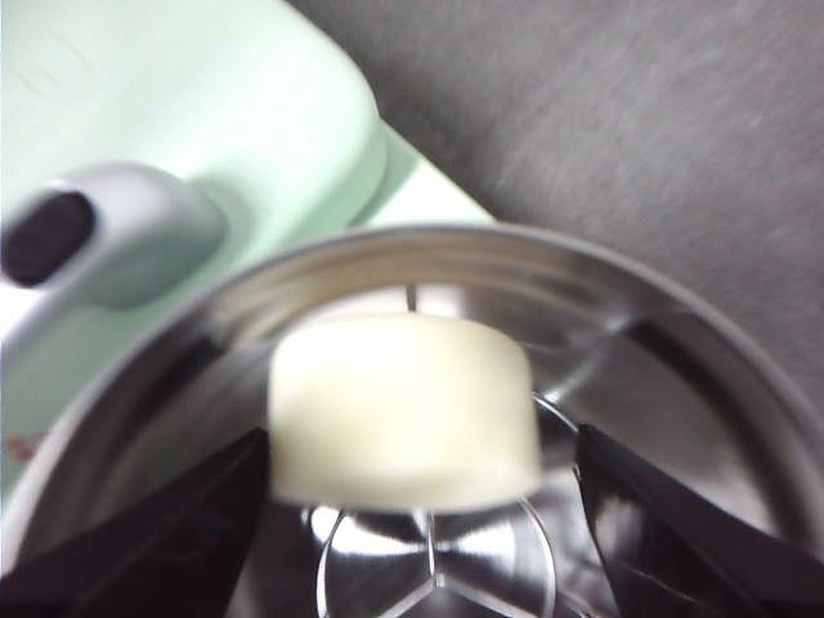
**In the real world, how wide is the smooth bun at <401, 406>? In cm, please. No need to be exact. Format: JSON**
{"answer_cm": 4}

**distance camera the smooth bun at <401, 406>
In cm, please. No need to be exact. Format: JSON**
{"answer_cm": 11}

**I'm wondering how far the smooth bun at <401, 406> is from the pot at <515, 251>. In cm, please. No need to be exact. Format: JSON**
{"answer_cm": 4}

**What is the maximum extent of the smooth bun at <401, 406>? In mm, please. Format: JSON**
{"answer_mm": 53}

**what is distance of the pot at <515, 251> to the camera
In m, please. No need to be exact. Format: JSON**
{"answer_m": 0.11}

